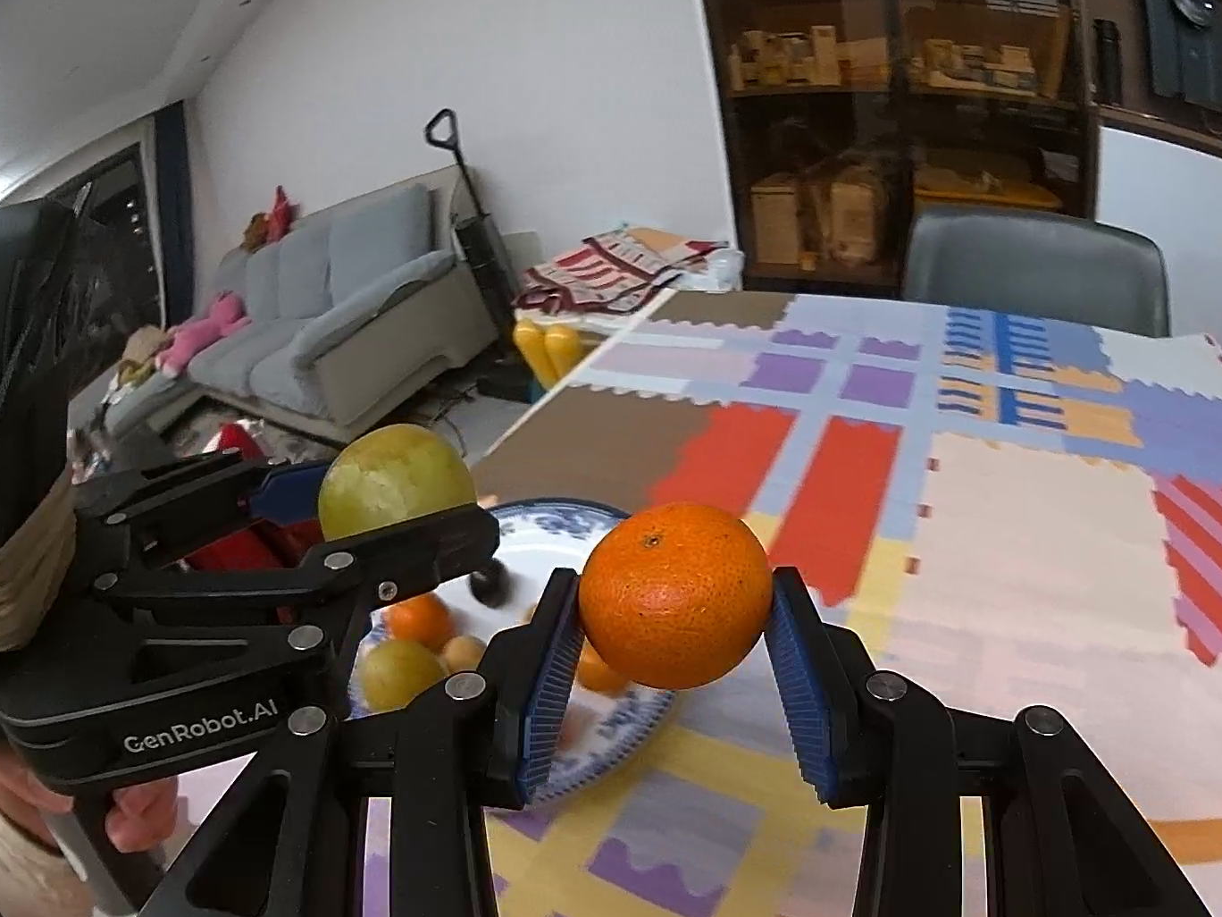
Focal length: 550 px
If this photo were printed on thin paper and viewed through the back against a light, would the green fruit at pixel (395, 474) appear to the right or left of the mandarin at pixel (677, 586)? right
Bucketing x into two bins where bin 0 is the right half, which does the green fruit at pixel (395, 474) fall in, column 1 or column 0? column 1
